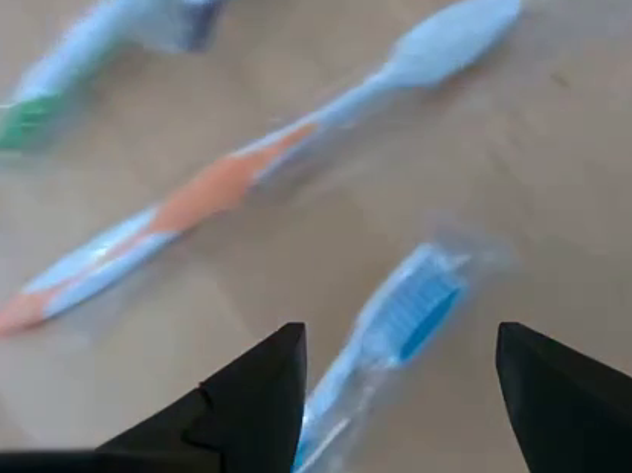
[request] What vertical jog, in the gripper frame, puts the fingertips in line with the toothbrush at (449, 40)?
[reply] up: 63mm
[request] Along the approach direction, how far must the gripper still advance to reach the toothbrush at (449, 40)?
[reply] 30mm
